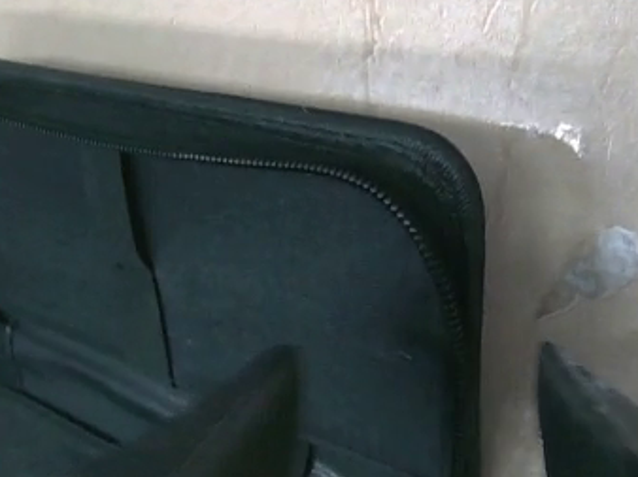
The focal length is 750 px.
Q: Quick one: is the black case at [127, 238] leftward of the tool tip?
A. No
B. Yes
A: B
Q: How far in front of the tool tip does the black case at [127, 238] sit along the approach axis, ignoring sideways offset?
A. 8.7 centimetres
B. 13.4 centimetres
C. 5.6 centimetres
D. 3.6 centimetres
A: C
